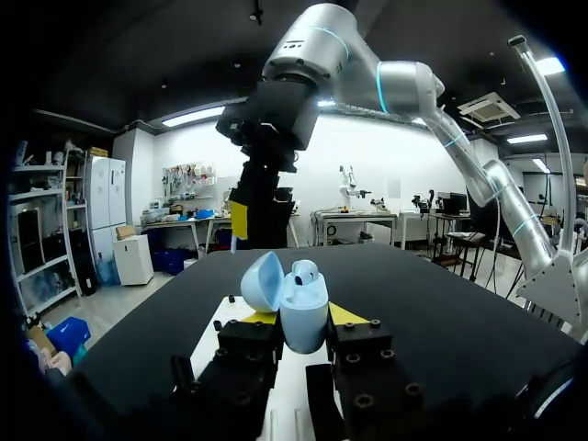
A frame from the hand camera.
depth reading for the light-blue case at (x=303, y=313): 0.08 m
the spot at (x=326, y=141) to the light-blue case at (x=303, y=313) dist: 3.25 m
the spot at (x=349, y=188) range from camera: 2.63 m
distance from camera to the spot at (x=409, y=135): 3.01 m
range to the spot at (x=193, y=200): 2.88 m
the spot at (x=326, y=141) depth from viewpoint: 2.95 m
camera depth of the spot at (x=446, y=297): 0.28 m
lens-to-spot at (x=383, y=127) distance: 2.97 m
